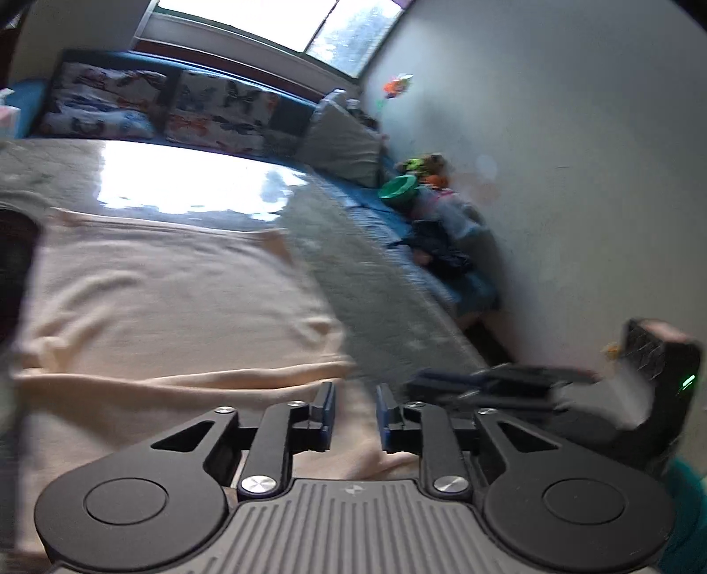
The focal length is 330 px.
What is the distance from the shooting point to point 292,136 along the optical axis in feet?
6.418

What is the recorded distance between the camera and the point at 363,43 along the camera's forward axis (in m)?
2.525

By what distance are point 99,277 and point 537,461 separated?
0.984ft

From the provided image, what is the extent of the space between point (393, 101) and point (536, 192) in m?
1.474

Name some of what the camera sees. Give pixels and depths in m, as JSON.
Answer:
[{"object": "shirt", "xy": [155, 300], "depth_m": 0.232}]

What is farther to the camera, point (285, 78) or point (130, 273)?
point (285, 78)

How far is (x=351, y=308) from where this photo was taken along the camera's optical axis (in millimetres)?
379

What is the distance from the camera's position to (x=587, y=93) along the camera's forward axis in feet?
4.682

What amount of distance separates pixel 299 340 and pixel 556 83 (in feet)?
7.711

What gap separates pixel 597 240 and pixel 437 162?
3.988 feet

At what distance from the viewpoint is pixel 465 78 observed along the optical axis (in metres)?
2.033

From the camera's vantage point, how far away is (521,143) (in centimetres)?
179.2

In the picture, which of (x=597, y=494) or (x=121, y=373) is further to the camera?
(x=121, y=373)

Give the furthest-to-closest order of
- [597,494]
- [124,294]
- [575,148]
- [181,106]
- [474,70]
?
[474,70]
[575,148]
[181,106]
[124,294]
[597,494]

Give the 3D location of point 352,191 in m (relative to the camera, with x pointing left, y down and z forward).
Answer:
(0.008, -0.585, 1.960)

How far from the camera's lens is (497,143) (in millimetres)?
1912

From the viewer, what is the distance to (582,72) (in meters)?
1.417

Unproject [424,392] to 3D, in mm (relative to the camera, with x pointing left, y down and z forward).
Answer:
(-49, 72, 218)
